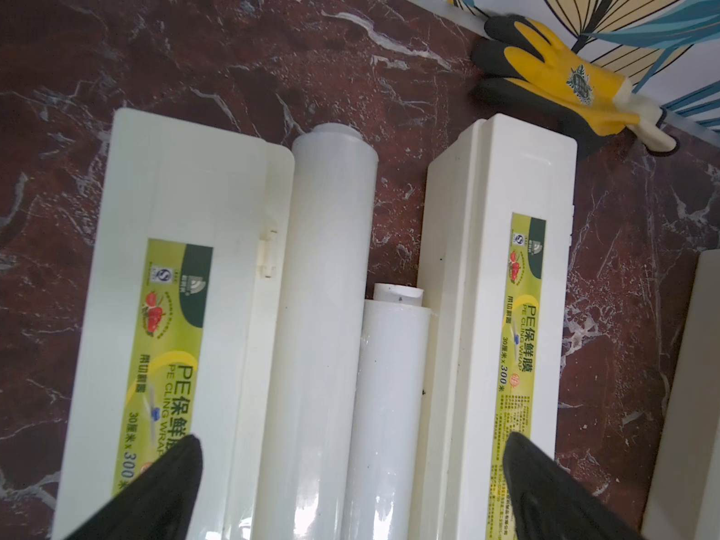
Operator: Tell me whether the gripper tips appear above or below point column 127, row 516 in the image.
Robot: above
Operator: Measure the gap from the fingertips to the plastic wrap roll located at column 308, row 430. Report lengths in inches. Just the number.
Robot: 4.6
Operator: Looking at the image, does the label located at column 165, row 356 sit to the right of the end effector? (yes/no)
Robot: no
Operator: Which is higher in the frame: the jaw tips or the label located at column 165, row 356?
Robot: the label located at column 165, row 356
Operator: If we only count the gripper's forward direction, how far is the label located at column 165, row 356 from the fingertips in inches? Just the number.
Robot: 2.2
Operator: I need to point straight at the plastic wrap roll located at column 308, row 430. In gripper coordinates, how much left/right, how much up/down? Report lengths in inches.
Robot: left by 1.1 and down by 3.4
